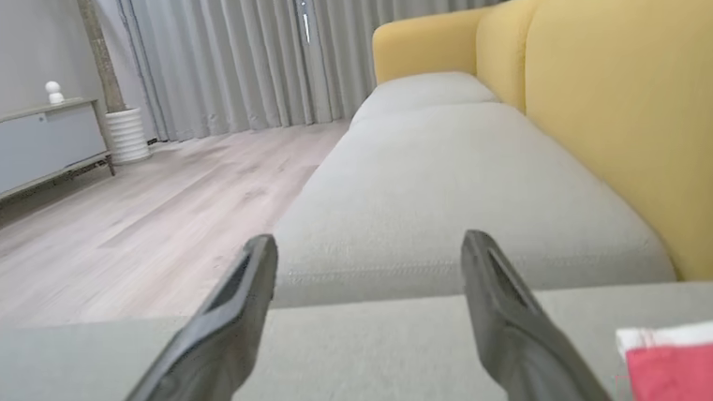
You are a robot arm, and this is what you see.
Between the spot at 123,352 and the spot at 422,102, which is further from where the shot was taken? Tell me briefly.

Farther: the spot at 422,102

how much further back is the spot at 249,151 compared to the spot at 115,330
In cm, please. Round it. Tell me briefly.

Approximately 260 cm.

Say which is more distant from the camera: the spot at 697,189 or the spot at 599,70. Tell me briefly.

Probably the spot at 599,70.

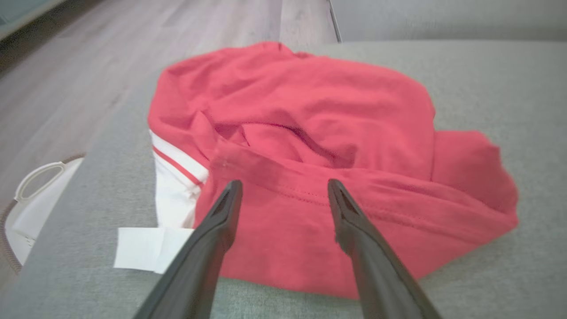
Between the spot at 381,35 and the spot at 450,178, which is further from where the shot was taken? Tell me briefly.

Farther: the spot at 381,35

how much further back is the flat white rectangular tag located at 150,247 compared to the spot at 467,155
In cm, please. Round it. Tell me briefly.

Approximately 2 cm.

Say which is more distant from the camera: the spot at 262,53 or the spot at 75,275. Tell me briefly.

Probably the spot at 262,53.

